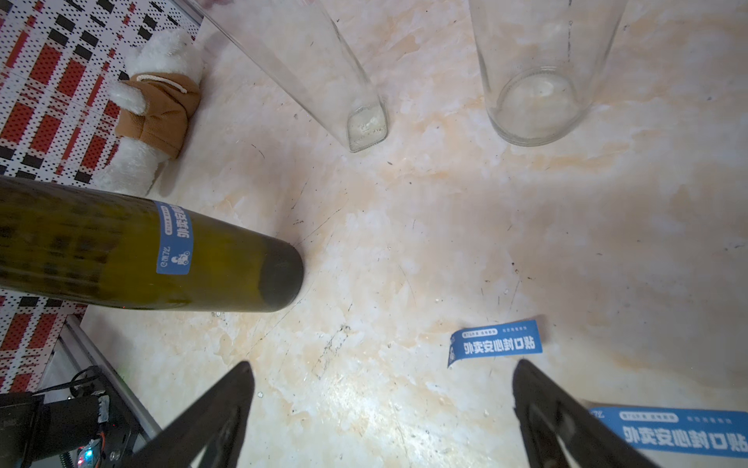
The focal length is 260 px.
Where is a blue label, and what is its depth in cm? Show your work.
Location: (174, 238)
Endpoints: (173, 205), (175, 274)
Size in pixels = sqrt((175 - 173)**2 + (274 - 205)**2) = 69 px
Physical size ~ 5.1 cm
Distance from the camera = focal length * physical size / size in pixels = 260 * 5.1 / 69 = 19.2 cm
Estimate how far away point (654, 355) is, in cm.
16.0
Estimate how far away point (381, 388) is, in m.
0.229
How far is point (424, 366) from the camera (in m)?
0.218
